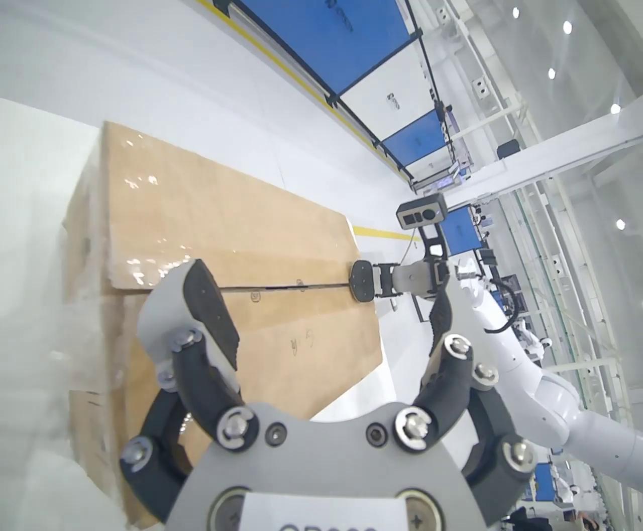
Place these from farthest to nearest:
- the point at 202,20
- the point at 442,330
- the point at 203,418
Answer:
1. the point at 202,20
2. the point at 442,330
3. the point at 203,418

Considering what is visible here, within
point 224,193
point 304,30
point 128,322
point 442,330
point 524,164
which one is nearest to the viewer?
point 442,330

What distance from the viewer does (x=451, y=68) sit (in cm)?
475.8

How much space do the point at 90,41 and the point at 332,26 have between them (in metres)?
1.822

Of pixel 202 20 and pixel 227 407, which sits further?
pixel 202 20

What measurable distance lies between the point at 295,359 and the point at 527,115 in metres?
7.006

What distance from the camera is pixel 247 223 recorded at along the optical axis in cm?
22.2

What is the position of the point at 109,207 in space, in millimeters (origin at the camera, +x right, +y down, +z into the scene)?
(-125, -34, 133)

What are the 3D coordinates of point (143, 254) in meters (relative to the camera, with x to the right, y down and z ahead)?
(-0.110, -0.007, 0.141)

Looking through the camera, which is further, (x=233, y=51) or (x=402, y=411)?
(x=233, y=51)

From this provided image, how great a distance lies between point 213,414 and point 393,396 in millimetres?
743

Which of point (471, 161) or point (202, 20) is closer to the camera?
point (202, 20)

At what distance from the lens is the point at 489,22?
4605mm

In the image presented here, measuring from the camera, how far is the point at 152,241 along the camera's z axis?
0.486 feet

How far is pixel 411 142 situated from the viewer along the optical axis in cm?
373.6

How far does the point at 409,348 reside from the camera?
2.600 meters

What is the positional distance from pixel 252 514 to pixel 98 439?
0.465ft

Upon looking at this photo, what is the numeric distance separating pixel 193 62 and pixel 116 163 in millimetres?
1613

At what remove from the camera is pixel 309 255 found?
0.285 metres

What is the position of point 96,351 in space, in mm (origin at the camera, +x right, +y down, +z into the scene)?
(-122, 46, 121)

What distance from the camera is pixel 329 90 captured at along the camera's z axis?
8.201 ft

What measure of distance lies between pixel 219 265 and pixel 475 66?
6851 mm

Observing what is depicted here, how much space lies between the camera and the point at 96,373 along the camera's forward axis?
12.1 centimetres
